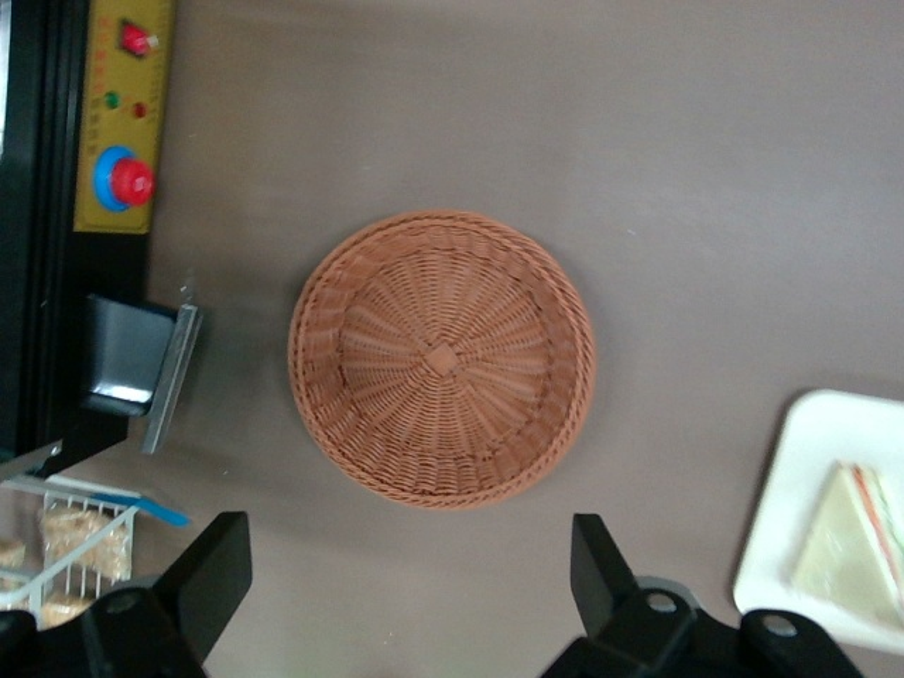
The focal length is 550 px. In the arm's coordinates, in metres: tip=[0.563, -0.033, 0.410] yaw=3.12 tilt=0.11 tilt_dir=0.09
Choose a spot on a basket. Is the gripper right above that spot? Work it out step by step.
Basket: pixel (441, 359)
Going straight down, the gripper lands at: (485, 328)
Error right in the picture ≈ -0.046 m
Error up in the picture ≈ -0.032 m
Picture right, in the arm's axes = (cos(yaw), sin(yaw)) = (cos(3.12), sin(3.12)) = (-1.000, 0.022)
Picture up, in the arm's axes = (-sin(yaw), cos(yaw)) = (-0.022, -1.000)
Move = error right × picture right + error up × picture up = -0.046 × (-1.000, 0.022) + (-0.032) × (-0.022, -1.000) = (0.047, 0.031) m
Goal = tip + move = (0.563, -0.033) + (0.047, 0.031) = (0.610, -0.002) m
Distance to move = √(0.047² + 0.031²) = 0.056 m
Lined up (within 0.02 m)? 0.056 ≥ 0.02, so no
